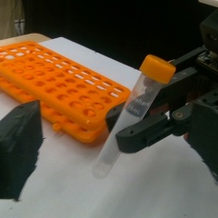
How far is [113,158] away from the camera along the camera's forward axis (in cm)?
16.0

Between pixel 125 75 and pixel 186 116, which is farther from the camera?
pixel 125 75

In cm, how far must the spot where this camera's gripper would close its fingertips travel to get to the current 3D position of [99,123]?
14.0

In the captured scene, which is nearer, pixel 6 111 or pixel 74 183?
pixel 74 183

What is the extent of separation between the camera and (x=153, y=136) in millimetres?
148

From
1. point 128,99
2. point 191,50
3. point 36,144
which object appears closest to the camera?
point 36,144

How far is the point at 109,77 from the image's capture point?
451 mm

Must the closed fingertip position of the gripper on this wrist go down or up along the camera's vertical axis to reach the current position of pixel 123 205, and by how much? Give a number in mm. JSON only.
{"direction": "down", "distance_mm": 106}

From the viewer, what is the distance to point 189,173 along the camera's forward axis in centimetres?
28.3

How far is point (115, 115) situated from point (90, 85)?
16.6 centimetres

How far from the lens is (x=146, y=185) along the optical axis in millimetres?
250

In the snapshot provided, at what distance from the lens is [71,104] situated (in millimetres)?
266

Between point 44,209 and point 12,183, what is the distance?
15.2 centimetres

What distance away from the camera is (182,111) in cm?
14.8

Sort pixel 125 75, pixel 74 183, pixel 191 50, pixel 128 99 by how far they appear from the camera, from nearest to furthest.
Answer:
pixel 128 99 → pixel 74 183 → pixel 125 75 → pixel 191 50

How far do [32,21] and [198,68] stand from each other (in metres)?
1.415

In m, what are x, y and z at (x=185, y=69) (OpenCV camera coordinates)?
(0.070, -0.037, 0.187)

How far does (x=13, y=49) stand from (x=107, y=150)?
0.301m

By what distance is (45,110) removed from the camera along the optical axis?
0.929 ft

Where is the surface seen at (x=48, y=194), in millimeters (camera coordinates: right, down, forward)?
(-65, 93, 208)

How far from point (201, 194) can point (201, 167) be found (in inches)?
1.88

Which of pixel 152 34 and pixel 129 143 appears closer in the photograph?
pixel 129 143

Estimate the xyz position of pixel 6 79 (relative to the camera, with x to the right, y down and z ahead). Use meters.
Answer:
(-0.156, -0.045, 0.289)

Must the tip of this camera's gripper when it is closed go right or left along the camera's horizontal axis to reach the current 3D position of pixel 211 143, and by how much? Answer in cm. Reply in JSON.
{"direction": "right", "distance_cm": 4.2}

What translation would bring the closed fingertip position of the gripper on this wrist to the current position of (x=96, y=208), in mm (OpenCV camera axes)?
(-15, 105, 99)

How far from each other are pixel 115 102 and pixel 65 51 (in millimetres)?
291

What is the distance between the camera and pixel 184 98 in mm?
193
